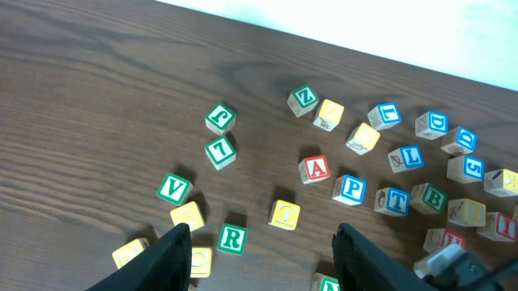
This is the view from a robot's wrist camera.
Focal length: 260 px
Query: I need to point straight at the yellow block located at (132, 246). How much left/right, how much up/down, in mm? Number only. Count left and down as positive.
Result: 140, 152
Query: Would you say the yellow-edged block located at (285, 214) is less than 300 mm from the gripper's fingertips? Write 1 for yes and 0 for no.
Result: 1
Query: How far is the yellow block located at (132, 246) in front of your fingers, counting only the gripper's forward direction, in mm? Number only.
Result: 136
